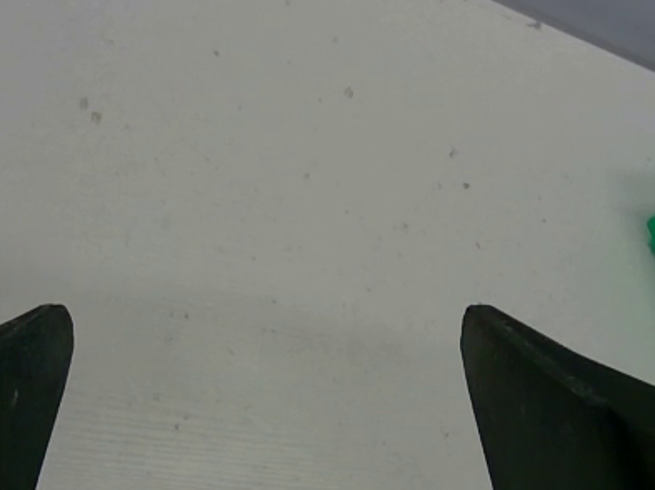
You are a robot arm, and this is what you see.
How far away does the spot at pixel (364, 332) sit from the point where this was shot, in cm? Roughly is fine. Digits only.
40
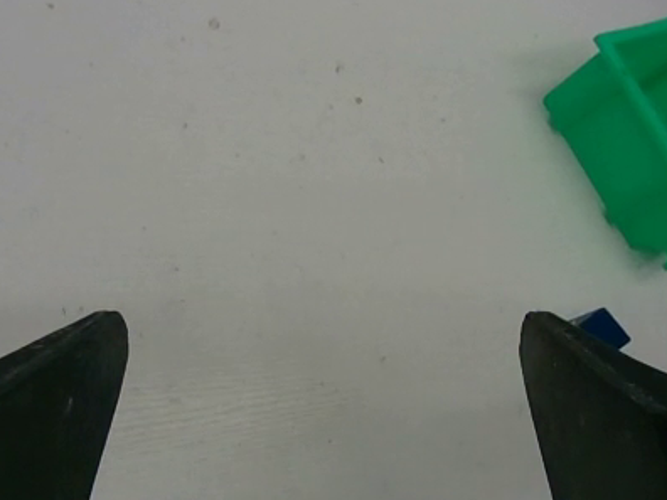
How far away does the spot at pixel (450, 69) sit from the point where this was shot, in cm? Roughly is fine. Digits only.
52
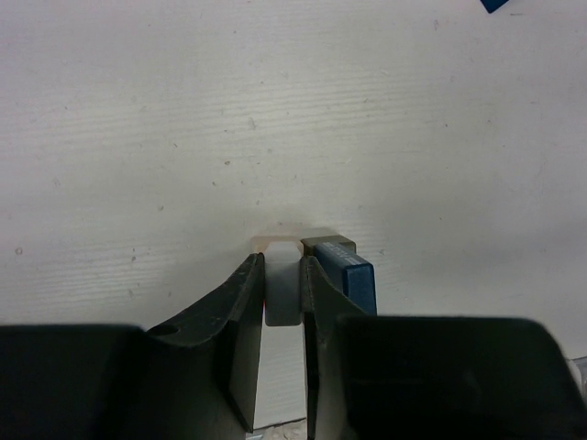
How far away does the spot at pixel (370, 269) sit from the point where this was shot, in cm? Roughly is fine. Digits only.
16
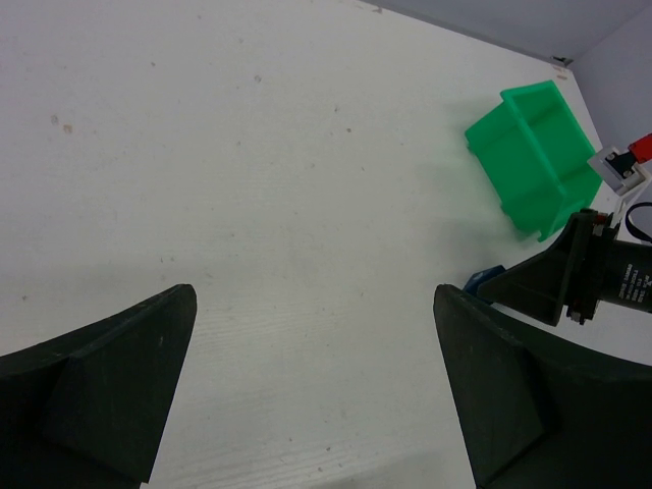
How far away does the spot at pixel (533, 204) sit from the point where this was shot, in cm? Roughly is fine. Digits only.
49
